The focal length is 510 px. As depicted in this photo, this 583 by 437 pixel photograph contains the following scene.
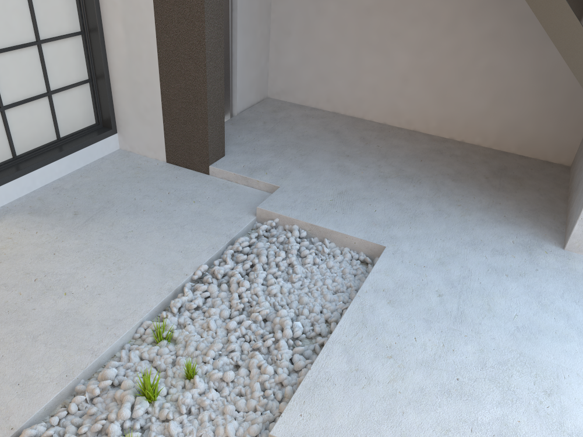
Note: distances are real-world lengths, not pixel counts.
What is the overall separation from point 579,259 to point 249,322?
164 centimetres

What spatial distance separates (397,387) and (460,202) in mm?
1481

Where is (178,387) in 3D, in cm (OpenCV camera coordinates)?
(-39, 59, 173)

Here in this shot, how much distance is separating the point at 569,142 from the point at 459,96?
0.77 m

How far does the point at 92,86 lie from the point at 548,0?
2.41m

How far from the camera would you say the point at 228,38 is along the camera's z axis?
357cm

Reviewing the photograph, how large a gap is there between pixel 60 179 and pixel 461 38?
260 centimetres

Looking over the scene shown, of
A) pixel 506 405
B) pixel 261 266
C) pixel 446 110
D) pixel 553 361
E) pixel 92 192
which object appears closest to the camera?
pixel 506 405

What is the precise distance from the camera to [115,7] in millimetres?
2871

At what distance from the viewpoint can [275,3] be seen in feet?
12.7

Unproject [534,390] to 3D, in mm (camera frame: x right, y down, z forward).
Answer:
(840, 595, 1726)

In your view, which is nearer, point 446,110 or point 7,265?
point 7,265

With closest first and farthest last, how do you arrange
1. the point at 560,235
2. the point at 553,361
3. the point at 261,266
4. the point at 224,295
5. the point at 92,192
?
the point at 553,361 < the point at 224,295 < the point at 261,266 < the point at 560,235 < the point at 92,192

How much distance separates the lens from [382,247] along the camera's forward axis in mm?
2459

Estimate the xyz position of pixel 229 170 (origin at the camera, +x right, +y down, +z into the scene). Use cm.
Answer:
(-36, -27, 303)

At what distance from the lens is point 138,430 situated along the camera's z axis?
63.1 inches

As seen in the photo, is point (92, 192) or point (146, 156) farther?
point (146, 156)

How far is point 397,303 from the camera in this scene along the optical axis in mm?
2087

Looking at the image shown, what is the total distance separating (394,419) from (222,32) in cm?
216

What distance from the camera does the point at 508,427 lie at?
5.20 ft

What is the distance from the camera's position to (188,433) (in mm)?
1585

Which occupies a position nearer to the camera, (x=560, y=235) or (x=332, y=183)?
(x=560, y=235)

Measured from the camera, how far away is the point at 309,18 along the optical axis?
12.5ft
